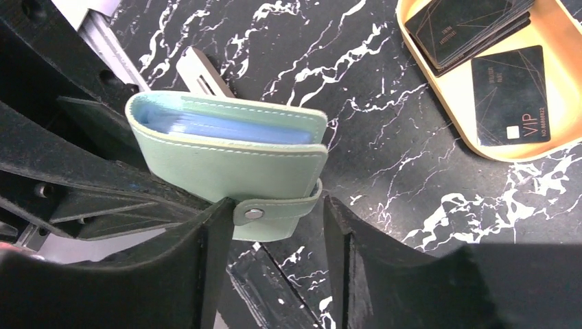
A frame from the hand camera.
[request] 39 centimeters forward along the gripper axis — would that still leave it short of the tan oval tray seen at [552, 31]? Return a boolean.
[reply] False
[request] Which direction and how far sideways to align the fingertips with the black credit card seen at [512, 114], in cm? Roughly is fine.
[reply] 21 centimeters to the right
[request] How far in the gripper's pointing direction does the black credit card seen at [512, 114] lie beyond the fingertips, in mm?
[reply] Around 122 millimeters
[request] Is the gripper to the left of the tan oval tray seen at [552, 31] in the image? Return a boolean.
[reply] True
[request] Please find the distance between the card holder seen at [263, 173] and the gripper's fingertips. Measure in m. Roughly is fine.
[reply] Around 0.03 meters
